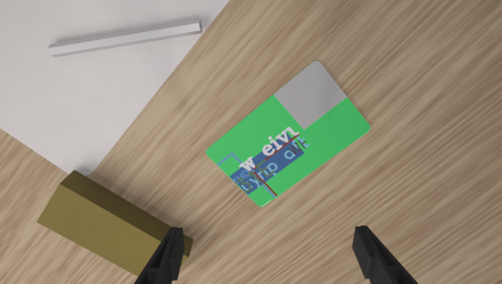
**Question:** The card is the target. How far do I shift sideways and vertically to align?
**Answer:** 0.6 in to the right, 0.8 in up.

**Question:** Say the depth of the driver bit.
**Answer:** 7.0 in.

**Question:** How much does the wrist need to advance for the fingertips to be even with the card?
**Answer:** 2.7 in.

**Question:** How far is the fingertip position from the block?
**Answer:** 4.5 in.

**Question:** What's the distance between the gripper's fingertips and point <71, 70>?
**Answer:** 5.6 in.

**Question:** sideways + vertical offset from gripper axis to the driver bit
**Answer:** 2.8 in to the left, 3.0 in up.

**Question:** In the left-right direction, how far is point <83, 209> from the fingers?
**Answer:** 4.3 in to the left.

